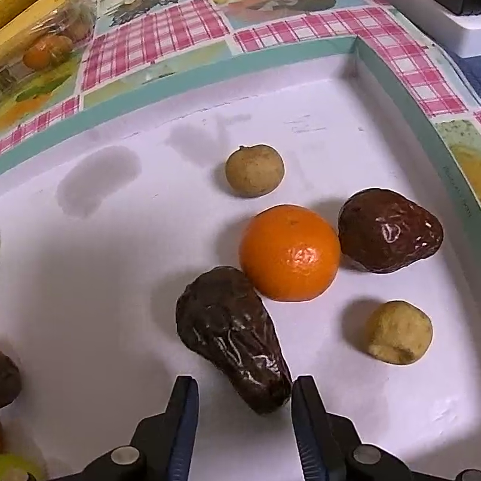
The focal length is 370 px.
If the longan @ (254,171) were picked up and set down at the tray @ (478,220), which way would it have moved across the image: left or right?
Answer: Right.
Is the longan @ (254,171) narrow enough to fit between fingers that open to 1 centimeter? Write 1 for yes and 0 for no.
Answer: 0
